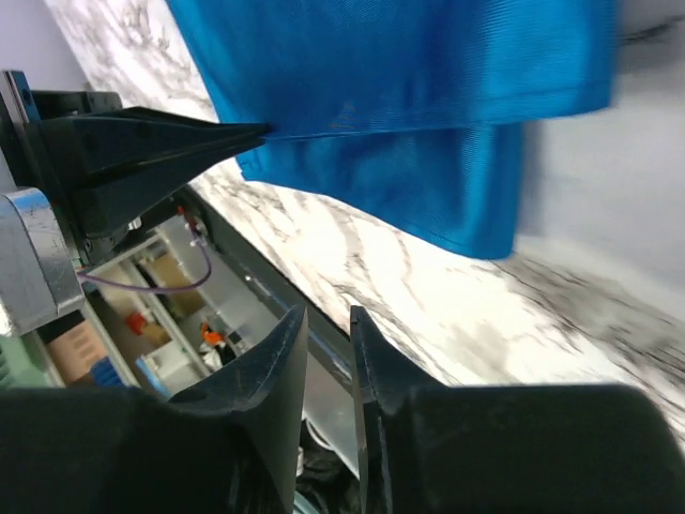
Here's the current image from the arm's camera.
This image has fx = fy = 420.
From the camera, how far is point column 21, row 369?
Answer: 88.3 inches.
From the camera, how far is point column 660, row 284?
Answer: 4.9 inches.
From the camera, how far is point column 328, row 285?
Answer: 13.7 inches.
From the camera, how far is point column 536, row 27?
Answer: 4.1 inches.
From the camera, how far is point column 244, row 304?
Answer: 27.5 inches.
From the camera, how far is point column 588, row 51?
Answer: 3.9 inches.
